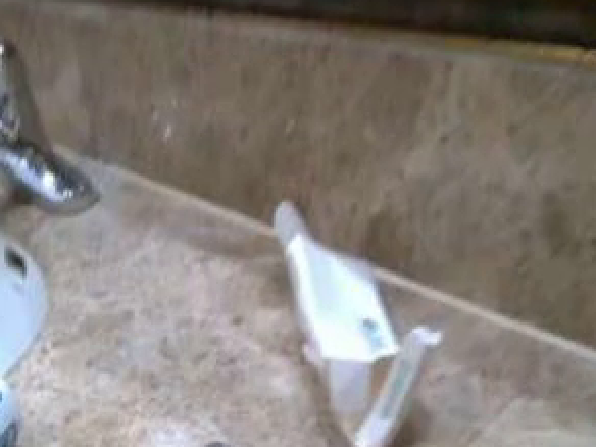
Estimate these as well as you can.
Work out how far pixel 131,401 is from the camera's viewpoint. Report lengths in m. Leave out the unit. 0.400
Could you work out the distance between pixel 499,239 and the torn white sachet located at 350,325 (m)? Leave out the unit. 0.109
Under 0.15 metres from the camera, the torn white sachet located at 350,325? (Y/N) N
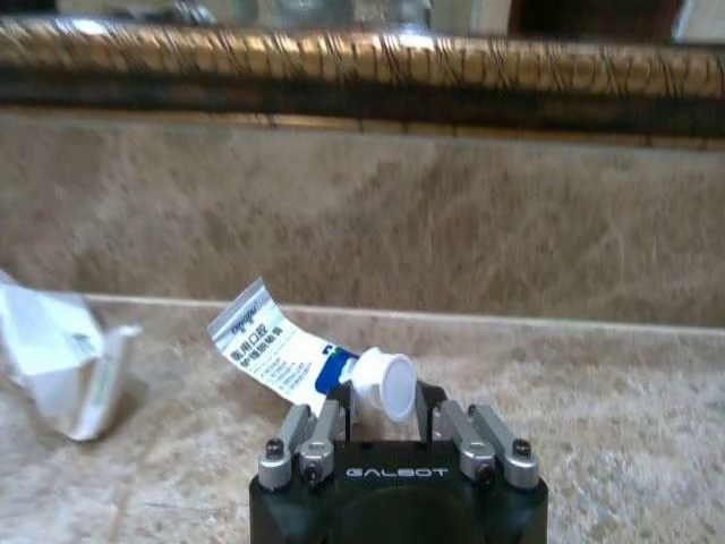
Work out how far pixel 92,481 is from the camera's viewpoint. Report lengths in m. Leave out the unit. 0.216
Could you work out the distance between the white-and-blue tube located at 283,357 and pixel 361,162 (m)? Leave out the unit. 0.133
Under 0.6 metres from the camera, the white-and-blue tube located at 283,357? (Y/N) Y
